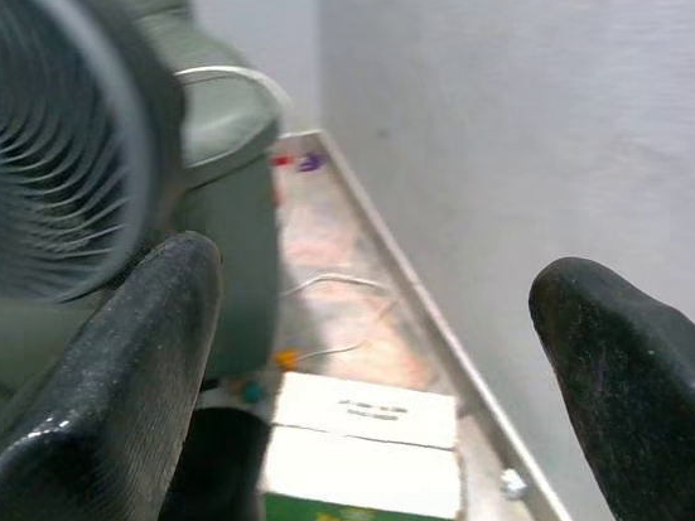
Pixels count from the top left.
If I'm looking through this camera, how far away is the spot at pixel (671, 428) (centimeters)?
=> 6.2 centimeters
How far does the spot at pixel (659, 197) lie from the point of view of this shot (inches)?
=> 19.6 inches
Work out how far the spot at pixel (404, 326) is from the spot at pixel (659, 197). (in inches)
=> 27.3 inches
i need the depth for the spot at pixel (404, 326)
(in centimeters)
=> 113.6 centimeters
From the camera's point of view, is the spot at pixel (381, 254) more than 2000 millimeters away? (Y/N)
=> N
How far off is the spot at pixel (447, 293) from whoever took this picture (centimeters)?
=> 100.1 centimeters
